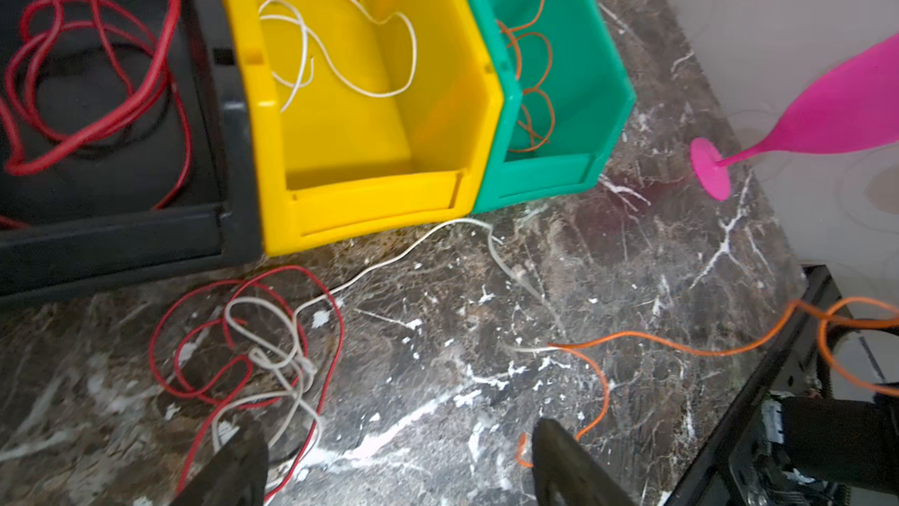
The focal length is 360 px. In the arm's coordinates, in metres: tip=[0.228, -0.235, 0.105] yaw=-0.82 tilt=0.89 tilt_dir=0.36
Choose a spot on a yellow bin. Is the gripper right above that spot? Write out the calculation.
Yellow bin: pixel (368, 208)
Where the gripper would land: (318, 407)
Offset right in the picture: about 0.010 m
Offset up in the picture: about 0.087 m
Picture right, in the arm's axes = (cos(yaw), sin(yaw)) = (cos(-0.82), sin(-0.82)) = (0.682, -0.731)
Picture up, in the arm's axes = (-sin(yaw), cos(yaw)) = (0.731, 0.682)
Move = offset right * picture right + offset up * picture up = 0.010 * (0.682, -0.731) + 0.087 * (0.731, 0.682) = (0.070, 0.052) m
Goal = tip + move = (0.228, -0.235) + (0.070, 0.052) = (0.298, -0.183) m
Length of the move = sqrt(0.070^2 + 0.052^2) = 0.087 m
Lined up (within 0.02 m)? 0.087 >= 0.02, so no
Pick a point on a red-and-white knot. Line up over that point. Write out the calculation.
Red-and-white knot: pixel (253, 357)
Where the gripper would land: (318, 407)
Offset right in the picture: about -0.033 m
Offset up in the picture: about 0.023 m
Picture right, in the arm's axes = (cos(yaw), sin(yaw)) = (cos(-0.82), sin(-0.82)) = (0.682, -0.731)
Picture up, in the arm's axes = (-sin(yaw), cos(yaw)) = (0.731, 0.682)
Move = offset right * picture right + offset up * picture up = -0.033 * (0.682, -0.731) + 0.023 * (0.731, 0.682) = (-0.006, 0.040) m
Goal = tip + move = (0.228, -0.235) + (-0.006, 0.040) = (0.222, -0.195) m
Length of the move = sqrt((-0.006)^2 + 0.040^2) = 0.040 m
Lined up already (within 0.02 m)? 0.040 >= 0.02, so no
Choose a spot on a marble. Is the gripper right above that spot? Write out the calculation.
Marble: pixel (445, 499)
Where the gripper would land: (318, 407)
Offset right in the picture: about 0.073 m
Offset up in the picture: about -0.046 m
Picture right, in the arm's axes = (cos(yaw), sin(yaw)) = (cos(-0.82), sin(-0.82)) = (0.682, -0.731)
Picture up, in the arm's axes = (-sin(yaw), cos(yaw)) = (0.731, 0.682)
Move = offset right * picture right + offset up * picture up = 0.073 * (0.682, -0.731) + (-0.046) * (0.731, 0.682) = (0.016, -0.085) m
Goal = tip + move = (0.228, -0.235) + (0.016, -0.085) = (0.244, -0.320) m
Length of the move = sqrt(0.016^2 + (-0.085)^2) = 0.086 m
Lined up (within 0.02 m)? 0.086 >= 0.02, so no
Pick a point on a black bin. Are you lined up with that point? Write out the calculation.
Black bin: pixel (60, 252)
Where the gripper would land: (318, 407)
Offset right in the picture: about -0.101 m
Offset up in the picture: about 0.053 m
Picture right, in the arm's axes = (cos(yaw), sin(yaw)) = (cos(-0.82), sin(-0.82)) = (0.682, -0.731)
Picture up, in the arm's axes = (-sin(yaw), cos(yaw)) = (0.731, 0.682)
Move = offset right * picture right + offset up * picture up = -0.101 * (0.682, -0.731) + 0.053 * (0.731, 0.682) = (-0.030, 0.110) m
Goal = tip + move = (0.228, -0.235) + (-0.030, 0.110) = (0.198, -0.125) m
Length of the move = sqrt((-0.030)^2 + 0.110^2) = 0.114 m
Lined up (within 0.02 m)? 0.114 >= 0.02, so no
